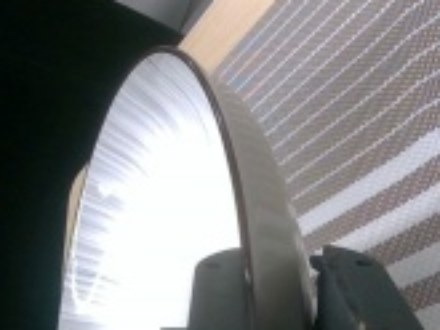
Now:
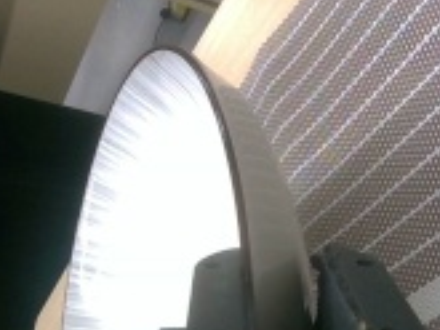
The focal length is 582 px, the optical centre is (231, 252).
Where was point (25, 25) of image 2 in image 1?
out of view
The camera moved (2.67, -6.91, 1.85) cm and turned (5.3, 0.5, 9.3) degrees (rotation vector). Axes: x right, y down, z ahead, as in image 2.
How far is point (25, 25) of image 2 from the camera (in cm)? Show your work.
Same point in image 1: out of view, so can't triangulate
Depth ≈ 156.0 cm
